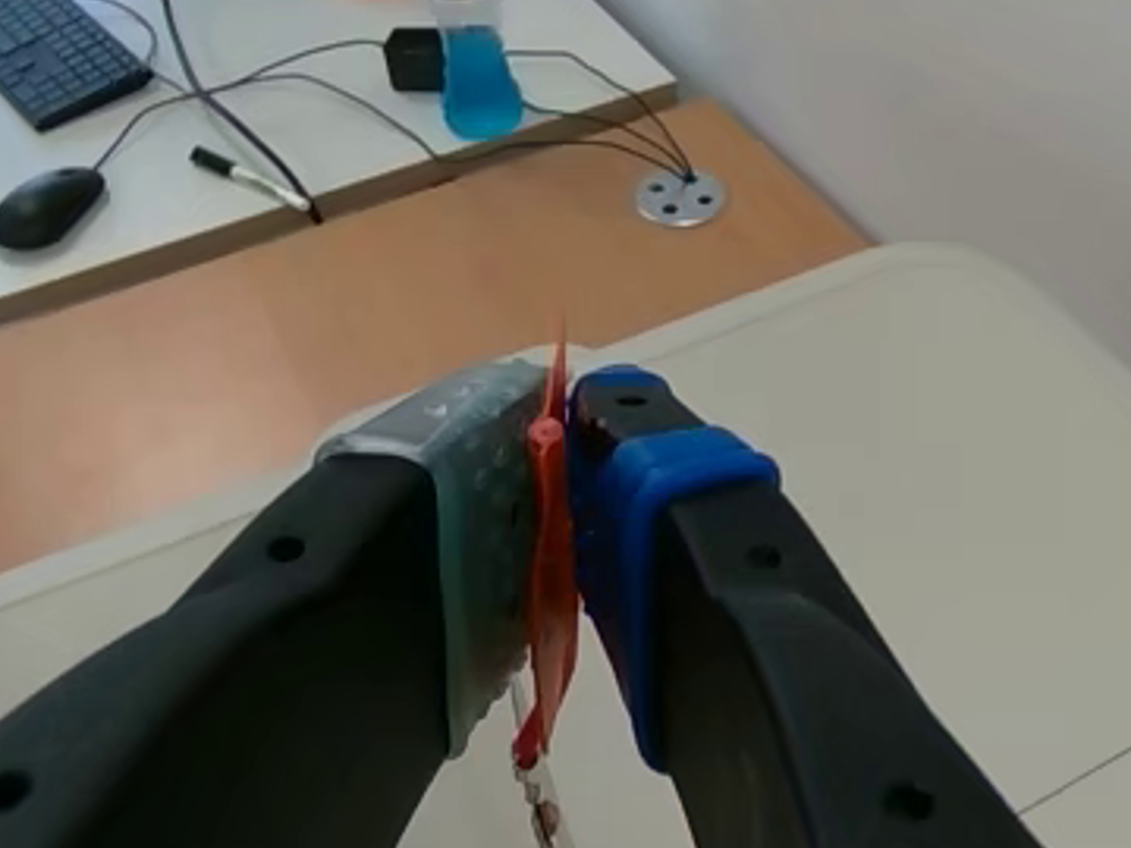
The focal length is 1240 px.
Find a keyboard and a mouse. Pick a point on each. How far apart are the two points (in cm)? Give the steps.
Keyboard: pixel (4, 14), depth ~ 119.2 cm
Mouse: pixel (51, 202), depth ~ 96.3 cm
Offset across the image ~ 27.5 cm
Depth offset = 119.2 - 96.3 = 22.9 cm
Straight-line distance = sqrt(offset across the image**2 + depth offset**2) = sqrt(27.5**2 + 22.9**2) = 35.8 cm
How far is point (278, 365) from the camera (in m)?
0.88
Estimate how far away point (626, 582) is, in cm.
10.5
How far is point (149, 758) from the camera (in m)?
0.07
